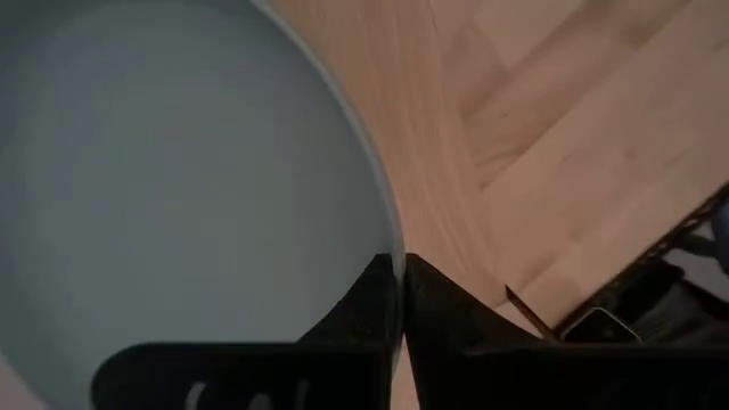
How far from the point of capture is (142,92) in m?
0.135

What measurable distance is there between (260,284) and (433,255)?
0.358 feet

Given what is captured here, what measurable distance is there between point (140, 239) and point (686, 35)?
379 mm

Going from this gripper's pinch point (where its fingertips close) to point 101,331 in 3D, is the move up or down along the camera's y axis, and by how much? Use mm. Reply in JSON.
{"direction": "down", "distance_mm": 34}

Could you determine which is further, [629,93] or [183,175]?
[629,93]

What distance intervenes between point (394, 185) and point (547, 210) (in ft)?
0.516

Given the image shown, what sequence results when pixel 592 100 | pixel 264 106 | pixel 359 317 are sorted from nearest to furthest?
pixel 359 317 → pixel 264 106 → pixel 592 100

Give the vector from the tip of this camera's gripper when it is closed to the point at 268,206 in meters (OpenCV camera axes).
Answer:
(-0.047, -0.020, 0.027)

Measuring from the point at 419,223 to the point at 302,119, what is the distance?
0.100 m

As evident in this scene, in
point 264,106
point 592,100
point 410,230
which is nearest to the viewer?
point 264,106

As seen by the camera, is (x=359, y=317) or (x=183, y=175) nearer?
(x=359, y=317)

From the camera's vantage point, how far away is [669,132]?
11.36 inches

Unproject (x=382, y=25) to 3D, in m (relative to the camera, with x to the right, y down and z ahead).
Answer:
(0.007, -0.084, 0.169)

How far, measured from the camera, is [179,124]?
13.6cm

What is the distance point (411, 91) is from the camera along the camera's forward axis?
184 millimetres

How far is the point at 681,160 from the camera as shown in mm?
298

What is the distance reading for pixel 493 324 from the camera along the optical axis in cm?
6.4

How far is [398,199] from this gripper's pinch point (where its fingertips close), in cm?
9.2

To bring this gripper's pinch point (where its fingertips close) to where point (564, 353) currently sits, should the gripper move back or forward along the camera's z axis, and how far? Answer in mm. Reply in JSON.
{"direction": "back", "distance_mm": 75}

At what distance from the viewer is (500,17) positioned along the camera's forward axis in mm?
232

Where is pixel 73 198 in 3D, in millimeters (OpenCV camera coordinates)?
(-119, -4, 147)

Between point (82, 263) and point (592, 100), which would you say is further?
point (592, 100)

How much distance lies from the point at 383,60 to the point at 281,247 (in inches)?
3.95

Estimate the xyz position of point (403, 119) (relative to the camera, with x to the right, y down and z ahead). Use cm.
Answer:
(1.8, -4.5, 18.6)

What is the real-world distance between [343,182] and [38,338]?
0.151 metres

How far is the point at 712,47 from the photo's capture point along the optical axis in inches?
10.87

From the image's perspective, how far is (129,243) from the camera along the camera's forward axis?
0.149 m
